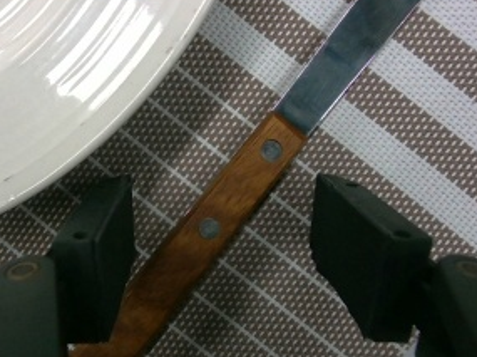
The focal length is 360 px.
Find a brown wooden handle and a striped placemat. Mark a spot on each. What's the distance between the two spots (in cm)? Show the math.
Brown wooden handle: pixel (163, 284), depth ≈ 10.4 cm
Striped placemat: pixel (434, 133), depth ≈ 10.9 cm
Gap in the image plane ≈ 9.2 cm
Depth gap = 10.9 - 10.4 = 0.5 cm
Distance = √(gap in the image plane² + depth gap²) = √(9.2² + 0.5²) = 9.2 cm
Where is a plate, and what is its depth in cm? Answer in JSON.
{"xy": [0, 69], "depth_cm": 9.8}
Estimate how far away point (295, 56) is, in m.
0.110
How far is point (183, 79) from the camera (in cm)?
11.1
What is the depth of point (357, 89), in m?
0.109
